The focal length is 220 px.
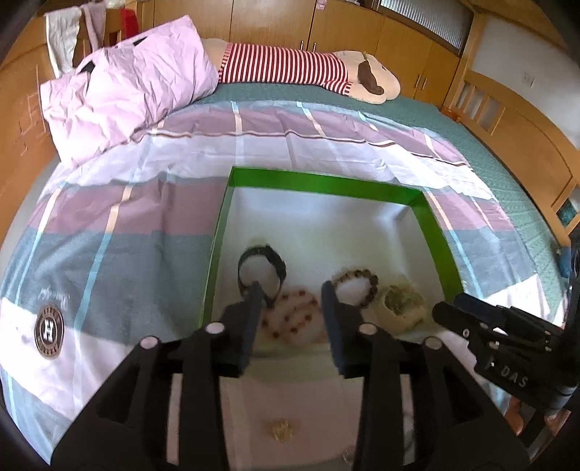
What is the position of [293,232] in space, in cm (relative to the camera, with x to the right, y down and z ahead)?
(0.3, 0.3, 29.4)

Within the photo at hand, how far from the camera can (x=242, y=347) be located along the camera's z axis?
70 millimetres

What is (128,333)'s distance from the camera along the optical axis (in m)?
0.178

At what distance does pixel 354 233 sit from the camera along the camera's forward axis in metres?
0.309

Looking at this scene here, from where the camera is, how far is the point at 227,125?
0.460m

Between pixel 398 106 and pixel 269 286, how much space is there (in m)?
1.020

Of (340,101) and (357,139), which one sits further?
(340,101)

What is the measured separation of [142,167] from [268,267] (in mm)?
308

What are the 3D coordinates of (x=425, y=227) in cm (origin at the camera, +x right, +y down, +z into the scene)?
(19.1, -0.4, 27.5)

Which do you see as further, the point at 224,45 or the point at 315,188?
the point at 224,45

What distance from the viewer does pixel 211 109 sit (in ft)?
1.627

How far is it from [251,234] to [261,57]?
763mm

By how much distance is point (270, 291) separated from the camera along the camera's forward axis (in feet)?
0.780

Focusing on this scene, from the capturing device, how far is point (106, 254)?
0.748 ft

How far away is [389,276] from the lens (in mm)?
274

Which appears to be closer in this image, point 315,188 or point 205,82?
point 315,188

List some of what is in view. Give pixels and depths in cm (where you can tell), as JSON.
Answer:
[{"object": "red bead bracelet", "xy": [292, 320]}, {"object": "pink pillow", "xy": [126, 90], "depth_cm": 32.7}, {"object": "brown bead bracelet", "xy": [355, 286]}, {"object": "black bracelet", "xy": [261, 270]}, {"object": "striped plush toy", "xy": [290, 70], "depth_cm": 70.3}, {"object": "small gold trinket", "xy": [281, 429]}]

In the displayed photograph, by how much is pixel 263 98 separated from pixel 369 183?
516 mm
